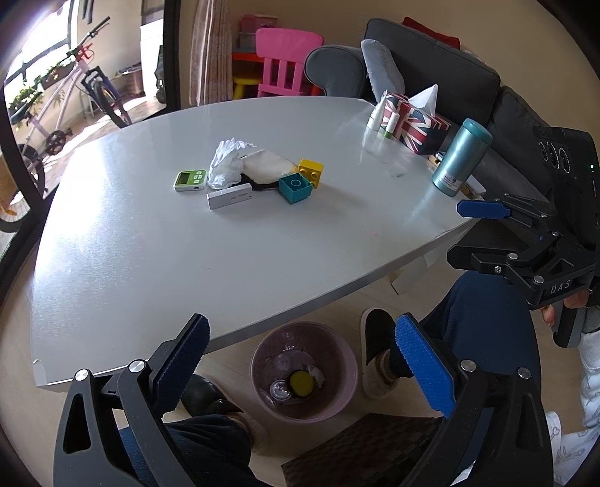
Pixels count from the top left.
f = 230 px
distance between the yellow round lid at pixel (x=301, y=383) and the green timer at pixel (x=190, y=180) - 52.5cm
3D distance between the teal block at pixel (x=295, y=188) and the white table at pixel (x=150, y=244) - 19.2cm
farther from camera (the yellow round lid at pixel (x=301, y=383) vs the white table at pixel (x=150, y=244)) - the yellow round lid
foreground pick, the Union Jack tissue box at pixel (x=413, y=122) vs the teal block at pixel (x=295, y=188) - the teal block
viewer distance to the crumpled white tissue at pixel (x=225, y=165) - 26.0cm
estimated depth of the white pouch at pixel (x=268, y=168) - 30.3cm
